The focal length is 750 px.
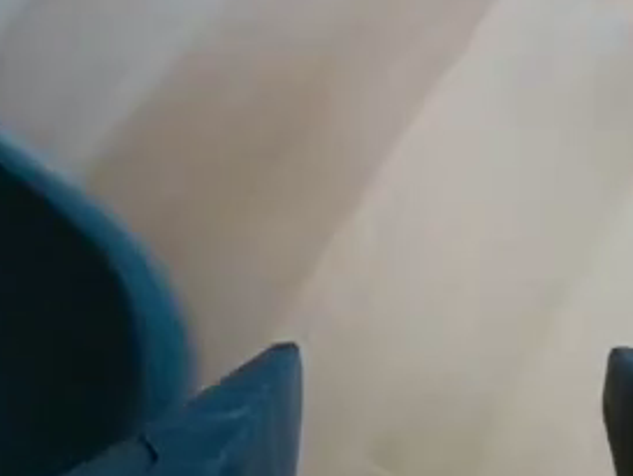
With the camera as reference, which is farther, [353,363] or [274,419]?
[353,363]

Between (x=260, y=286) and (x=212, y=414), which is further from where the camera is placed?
(x=260, y=286)

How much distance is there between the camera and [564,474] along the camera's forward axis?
0.472ft

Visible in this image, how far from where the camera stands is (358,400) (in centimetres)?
14.5

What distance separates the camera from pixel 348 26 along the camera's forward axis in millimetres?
167

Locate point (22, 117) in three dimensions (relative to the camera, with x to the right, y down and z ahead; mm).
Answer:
(-59, -24, 157)

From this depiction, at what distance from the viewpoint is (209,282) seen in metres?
0.15

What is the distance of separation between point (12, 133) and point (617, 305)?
0.424 ft

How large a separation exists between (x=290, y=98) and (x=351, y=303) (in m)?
0.05

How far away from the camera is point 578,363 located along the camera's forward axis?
0.492ft

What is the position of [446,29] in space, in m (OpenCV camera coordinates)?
(0.030, -0.047, 0.169)

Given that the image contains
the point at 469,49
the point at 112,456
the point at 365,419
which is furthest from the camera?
the point at 469,49

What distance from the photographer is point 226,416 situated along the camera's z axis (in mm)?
80

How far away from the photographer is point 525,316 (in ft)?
0.50

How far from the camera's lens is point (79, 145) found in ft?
0.51

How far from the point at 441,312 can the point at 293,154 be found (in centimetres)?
4.5

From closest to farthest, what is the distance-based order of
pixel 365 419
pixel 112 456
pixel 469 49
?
pixel 112 456, pixel 365 419, pixel 469 49

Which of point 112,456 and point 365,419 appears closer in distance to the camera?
point 112,456

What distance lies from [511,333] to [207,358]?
0.06m

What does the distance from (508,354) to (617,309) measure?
26 millimetres

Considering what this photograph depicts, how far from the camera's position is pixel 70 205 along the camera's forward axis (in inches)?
5.57

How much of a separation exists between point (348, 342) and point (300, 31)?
6.9 centimetres

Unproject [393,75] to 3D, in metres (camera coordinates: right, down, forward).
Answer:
(0.017, -0.035, 0.165)
